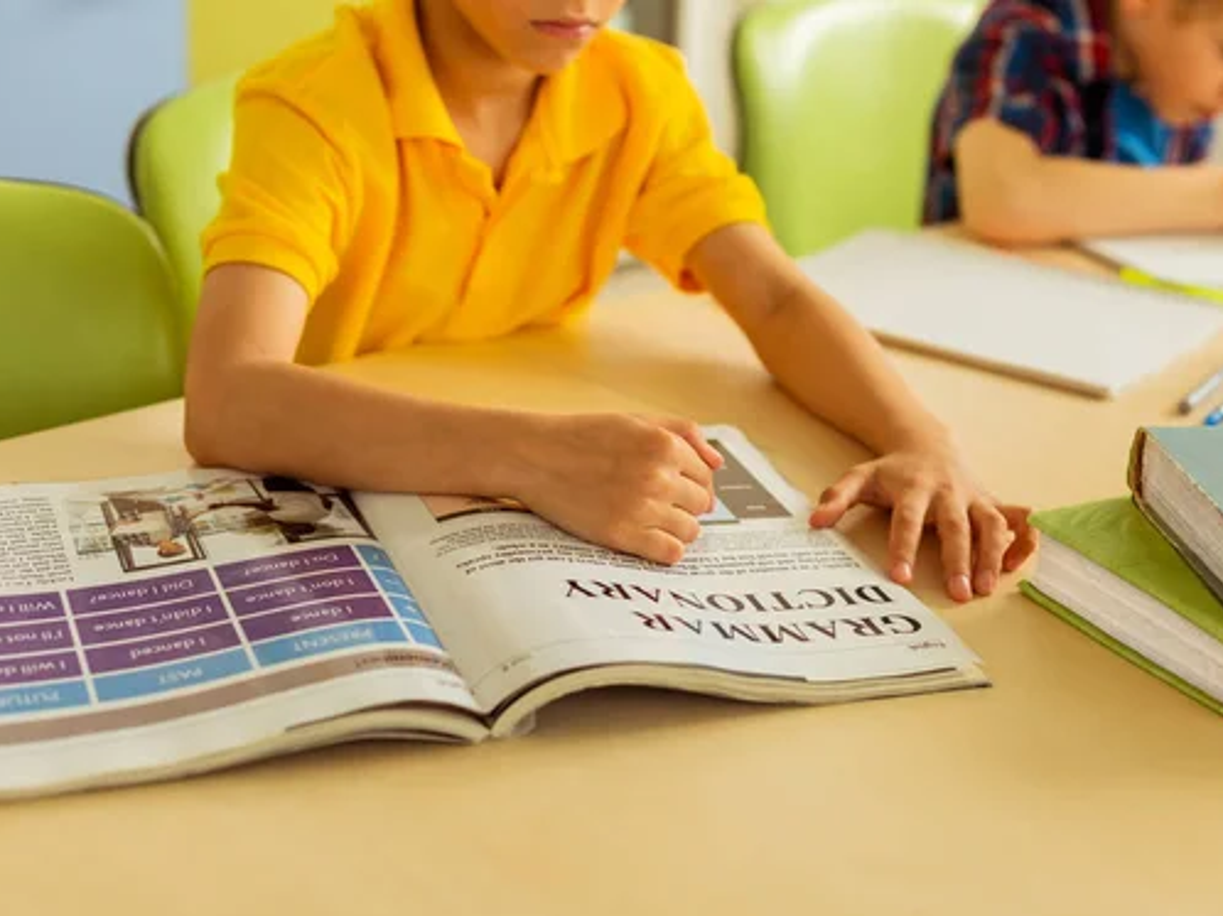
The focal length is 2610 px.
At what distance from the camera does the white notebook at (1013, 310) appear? Maybe 153 centimeters.
